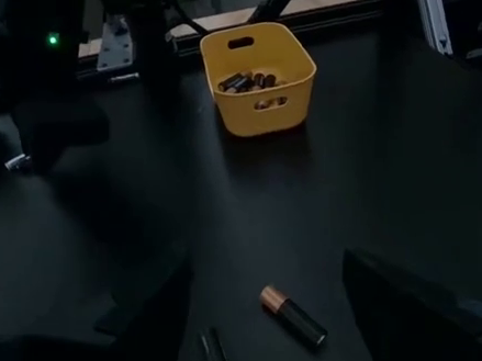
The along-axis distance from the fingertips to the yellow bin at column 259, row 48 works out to 0.384 metres.
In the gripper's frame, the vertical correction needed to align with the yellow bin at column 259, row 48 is 0.082 metres up.
